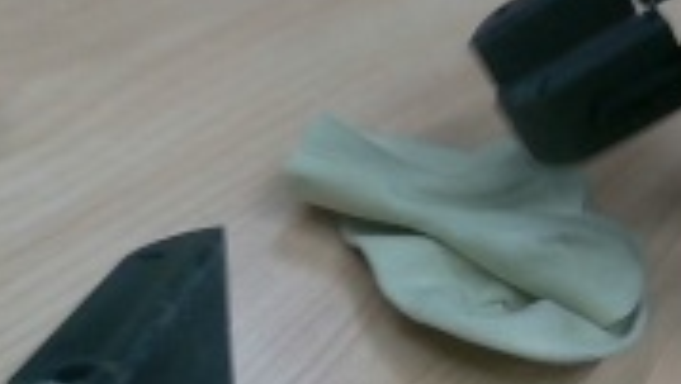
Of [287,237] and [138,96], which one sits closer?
[287,237]

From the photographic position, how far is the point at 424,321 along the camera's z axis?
0.186 meters

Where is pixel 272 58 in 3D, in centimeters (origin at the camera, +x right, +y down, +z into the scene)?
(-2.1, -4.2, 26.8)

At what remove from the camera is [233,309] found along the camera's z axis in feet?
0.619

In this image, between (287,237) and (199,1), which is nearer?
(287,237)

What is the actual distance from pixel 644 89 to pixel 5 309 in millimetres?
142

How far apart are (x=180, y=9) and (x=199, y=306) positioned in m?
0.210

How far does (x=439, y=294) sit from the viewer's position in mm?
193

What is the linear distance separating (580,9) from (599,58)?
3.0 centimetres

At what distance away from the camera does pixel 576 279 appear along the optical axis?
0.624 feet

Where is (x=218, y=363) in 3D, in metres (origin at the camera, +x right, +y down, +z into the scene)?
(-0.013, 0.019, 0.091)

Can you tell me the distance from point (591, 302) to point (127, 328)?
13.8 cm

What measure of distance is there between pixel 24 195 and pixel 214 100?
0.207 feet

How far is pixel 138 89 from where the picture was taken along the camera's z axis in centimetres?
24.5

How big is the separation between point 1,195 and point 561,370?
0.140m

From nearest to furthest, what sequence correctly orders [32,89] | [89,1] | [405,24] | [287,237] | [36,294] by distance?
[36,294] < [287,237] < [32,89] < [89,1] < [405,24]

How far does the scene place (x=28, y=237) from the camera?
196 mm

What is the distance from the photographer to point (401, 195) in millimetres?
203

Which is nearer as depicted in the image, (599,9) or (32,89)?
(599,9)

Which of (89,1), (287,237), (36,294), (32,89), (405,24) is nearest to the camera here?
(36,294)

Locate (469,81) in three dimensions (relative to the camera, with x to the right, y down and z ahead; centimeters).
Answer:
(4.4, -3.7, 27.7)

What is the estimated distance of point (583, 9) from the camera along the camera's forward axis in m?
0.193

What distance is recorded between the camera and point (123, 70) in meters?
0.250
